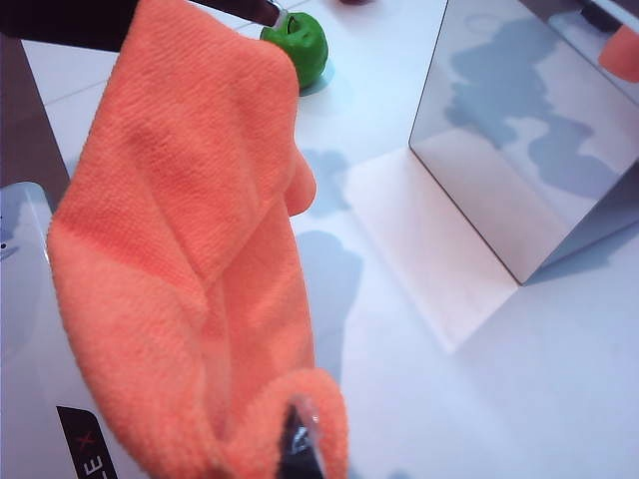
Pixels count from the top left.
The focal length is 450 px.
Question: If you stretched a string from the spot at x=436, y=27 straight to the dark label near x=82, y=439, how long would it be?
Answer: about 24.5 inches

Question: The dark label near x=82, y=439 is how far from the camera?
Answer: about 14.8 inches

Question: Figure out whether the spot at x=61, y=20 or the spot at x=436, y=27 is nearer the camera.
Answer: the spot at x=61, y=20

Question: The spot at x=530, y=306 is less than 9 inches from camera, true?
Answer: no

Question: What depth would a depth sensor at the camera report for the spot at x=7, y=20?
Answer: about 7.4 inches

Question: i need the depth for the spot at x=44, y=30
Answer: about 7.8 inches

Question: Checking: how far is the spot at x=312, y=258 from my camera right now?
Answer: about 17.7 inches

